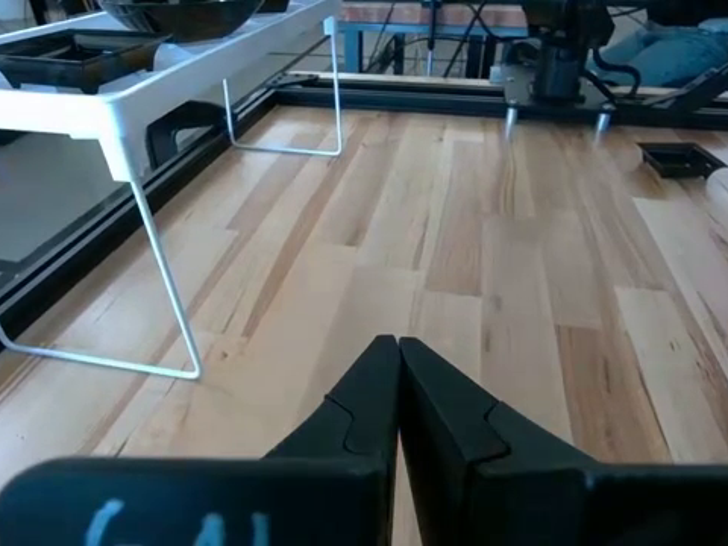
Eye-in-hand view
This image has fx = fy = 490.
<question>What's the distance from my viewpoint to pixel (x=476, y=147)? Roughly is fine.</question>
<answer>Around 22 inches</answer>
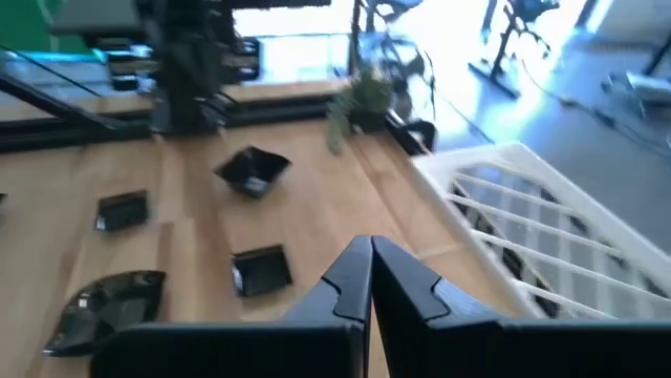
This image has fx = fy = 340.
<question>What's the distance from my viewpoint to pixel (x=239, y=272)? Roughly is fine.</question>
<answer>Around 16 inches</answer>
